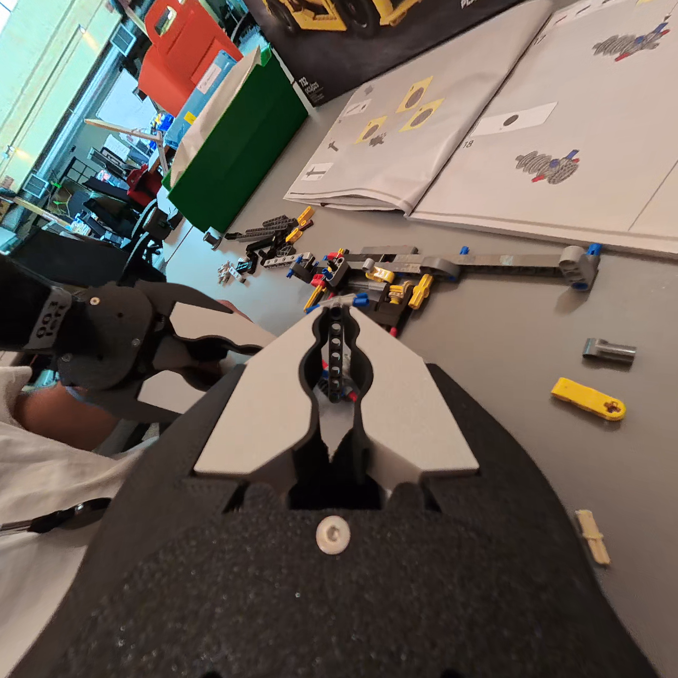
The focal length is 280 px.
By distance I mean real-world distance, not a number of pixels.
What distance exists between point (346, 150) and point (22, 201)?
693.3 centimetres

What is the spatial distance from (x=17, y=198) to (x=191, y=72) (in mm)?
5967

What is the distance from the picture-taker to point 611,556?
101 mm

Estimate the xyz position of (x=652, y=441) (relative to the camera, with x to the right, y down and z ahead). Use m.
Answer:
(0.116, 0.038, 0.105)

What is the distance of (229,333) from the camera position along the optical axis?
200mm

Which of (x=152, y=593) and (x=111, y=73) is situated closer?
(x=152, y=593)

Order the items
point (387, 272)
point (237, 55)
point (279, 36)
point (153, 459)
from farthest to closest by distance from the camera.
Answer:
point (237, 55), point (279, 36), point (387, 272), point (153, 459)

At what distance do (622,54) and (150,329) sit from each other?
34.2 centimetres

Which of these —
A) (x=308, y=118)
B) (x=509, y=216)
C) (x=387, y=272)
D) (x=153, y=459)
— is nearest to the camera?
(x=153, y=459)

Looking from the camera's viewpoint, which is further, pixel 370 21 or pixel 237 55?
pixel 237 55

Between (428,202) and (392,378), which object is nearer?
(392,378)

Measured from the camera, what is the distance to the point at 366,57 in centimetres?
37.2

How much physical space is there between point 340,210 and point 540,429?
0.272m

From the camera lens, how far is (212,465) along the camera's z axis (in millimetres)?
65

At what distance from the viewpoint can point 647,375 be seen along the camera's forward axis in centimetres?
11.3

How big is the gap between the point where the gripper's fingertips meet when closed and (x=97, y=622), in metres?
0.129

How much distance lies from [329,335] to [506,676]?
123mm

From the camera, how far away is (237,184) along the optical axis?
1.636ft

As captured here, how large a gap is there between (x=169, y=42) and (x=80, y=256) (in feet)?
2.988

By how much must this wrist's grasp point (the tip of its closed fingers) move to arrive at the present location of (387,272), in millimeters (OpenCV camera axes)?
(37, -34, 59)

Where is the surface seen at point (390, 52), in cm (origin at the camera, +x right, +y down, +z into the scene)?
(6.4, -35.4, 35.2)

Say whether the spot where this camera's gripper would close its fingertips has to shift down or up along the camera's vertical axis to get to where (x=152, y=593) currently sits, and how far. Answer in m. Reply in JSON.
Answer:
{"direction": "down", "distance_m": 0.054}

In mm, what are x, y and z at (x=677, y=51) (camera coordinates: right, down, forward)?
(180, -153, 151)

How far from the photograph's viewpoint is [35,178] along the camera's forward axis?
458.8 centimetres

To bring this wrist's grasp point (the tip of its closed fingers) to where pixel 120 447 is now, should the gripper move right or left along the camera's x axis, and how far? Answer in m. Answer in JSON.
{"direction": "left", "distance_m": 0.348}

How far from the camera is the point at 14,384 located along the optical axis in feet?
0.933

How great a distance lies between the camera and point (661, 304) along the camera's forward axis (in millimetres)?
119
